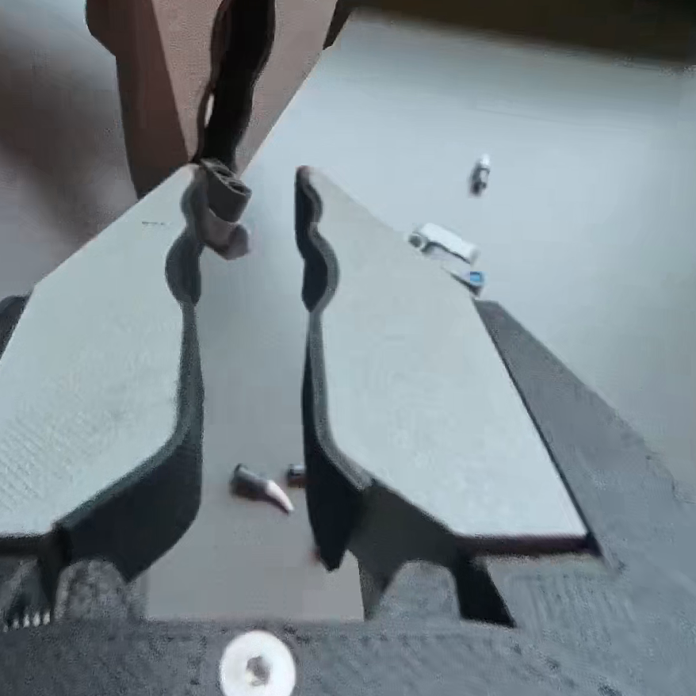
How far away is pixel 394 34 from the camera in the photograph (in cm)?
28.9

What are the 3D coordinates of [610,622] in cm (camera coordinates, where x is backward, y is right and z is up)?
(-6.7, 2.2, -2.3)

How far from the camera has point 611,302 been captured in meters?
0.264

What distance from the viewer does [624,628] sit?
6.6 cm

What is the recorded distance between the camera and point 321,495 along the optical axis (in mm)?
81

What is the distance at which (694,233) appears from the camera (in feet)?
0.960

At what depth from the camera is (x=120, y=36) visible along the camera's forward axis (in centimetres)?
13.8

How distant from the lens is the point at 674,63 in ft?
1.113

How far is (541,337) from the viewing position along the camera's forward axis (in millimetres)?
248

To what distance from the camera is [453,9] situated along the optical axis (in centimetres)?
30.8
